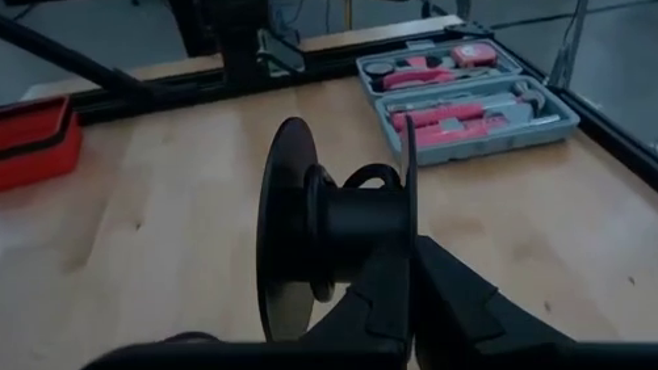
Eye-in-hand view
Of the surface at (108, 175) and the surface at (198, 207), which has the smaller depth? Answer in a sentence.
The nearer one is the surface at (198, 207).
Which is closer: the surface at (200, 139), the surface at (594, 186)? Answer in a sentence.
The surface at (594, 186) is in front.
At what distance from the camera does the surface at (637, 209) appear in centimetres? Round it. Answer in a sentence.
I'd estimate 35 cm.
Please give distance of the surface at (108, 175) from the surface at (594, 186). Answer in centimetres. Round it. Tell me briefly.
About 51 cm apart.
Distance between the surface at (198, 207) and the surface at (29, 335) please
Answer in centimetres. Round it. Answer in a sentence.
The distance is about 16 cm.
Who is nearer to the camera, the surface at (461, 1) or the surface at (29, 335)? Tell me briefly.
The surface at (29, 335).
